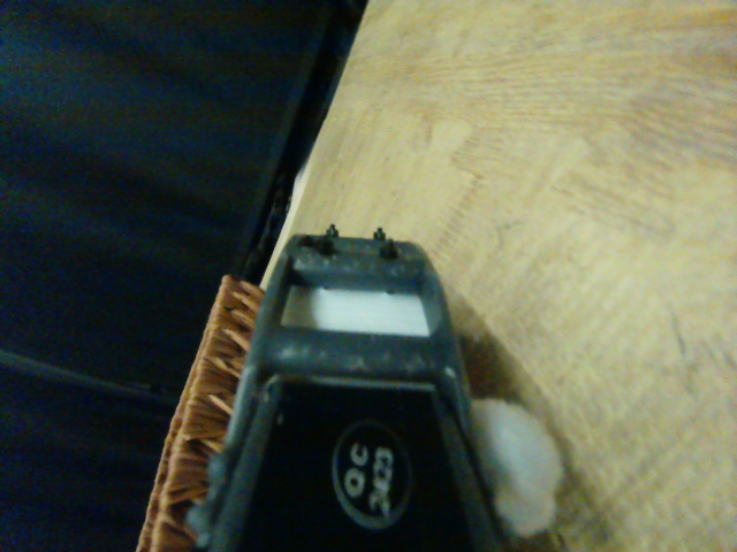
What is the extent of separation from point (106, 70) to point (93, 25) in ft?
0.17

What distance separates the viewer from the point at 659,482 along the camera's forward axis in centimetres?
6.9

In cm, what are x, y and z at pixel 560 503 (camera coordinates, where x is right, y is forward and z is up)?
(5.6, 8.5, -5.9)

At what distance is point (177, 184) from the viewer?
1.748 ft

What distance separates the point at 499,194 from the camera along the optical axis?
13.5 cm

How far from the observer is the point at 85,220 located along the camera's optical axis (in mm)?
515

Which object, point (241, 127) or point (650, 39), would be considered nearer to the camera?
point (650, 39)

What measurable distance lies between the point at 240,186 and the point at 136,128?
0.15 meters

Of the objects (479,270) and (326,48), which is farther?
(326,48)

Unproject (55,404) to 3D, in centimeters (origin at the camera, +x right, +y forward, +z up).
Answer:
(-43.2, 57.5, -22.7)

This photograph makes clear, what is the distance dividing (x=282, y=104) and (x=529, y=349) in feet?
1.70

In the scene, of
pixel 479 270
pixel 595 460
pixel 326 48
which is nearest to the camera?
pixel 595 460

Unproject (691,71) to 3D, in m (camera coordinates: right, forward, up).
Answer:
(0.095, 0.086, 0.049)

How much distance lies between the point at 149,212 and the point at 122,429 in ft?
1.23

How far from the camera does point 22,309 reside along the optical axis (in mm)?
525

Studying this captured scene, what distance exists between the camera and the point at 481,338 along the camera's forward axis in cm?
12.2

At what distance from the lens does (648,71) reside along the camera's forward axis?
0.10 meters

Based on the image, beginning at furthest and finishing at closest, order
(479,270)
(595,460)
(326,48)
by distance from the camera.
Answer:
(326,48)
(479,270)
(595,460)

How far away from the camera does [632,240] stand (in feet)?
0.29

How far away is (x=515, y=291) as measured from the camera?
0.12m

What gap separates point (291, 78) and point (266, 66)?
0.04 m

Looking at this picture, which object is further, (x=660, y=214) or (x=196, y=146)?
(x=196, y=146)

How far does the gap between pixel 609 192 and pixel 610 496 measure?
7.6 centimetres
